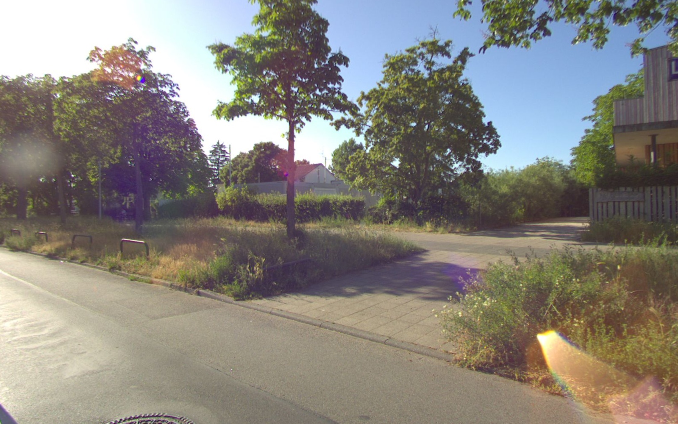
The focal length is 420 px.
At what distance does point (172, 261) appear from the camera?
972 cm

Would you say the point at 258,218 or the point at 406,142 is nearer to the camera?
the point at 406,142

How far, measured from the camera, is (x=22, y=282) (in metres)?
8.97

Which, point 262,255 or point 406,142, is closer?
point 262,255

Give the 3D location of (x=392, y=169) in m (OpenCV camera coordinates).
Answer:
(2.27, -1.75, 17.92)

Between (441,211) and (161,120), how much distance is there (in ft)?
37.8

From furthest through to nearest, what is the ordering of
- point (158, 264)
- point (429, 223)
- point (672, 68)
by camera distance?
1. point (429, 223)
2. point (158, 264)
3. point (672, 68)

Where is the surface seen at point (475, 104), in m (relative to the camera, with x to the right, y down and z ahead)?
(5.14, -3.97, 16.01)

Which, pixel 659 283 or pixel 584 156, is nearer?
pixel 659 283

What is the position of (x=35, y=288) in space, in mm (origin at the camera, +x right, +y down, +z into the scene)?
(-6039, 1466, 8260)

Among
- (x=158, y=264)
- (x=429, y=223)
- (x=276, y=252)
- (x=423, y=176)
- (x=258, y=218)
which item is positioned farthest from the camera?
(x=258, y=218)

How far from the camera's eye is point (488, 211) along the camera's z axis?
17.9 meters

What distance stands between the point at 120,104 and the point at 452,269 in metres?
14.0

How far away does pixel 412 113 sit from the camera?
16.0 metres

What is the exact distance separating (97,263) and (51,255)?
13.1 feet

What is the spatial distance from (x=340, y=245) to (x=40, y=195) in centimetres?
5426

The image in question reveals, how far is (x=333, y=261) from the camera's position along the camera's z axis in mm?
8632

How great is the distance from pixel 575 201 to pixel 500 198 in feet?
44.1

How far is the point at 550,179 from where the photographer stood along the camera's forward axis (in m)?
21.9

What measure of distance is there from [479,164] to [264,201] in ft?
42.6

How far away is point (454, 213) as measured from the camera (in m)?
17.3

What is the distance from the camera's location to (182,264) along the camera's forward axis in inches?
376

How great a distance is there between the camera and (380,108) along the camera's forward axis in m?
15.8
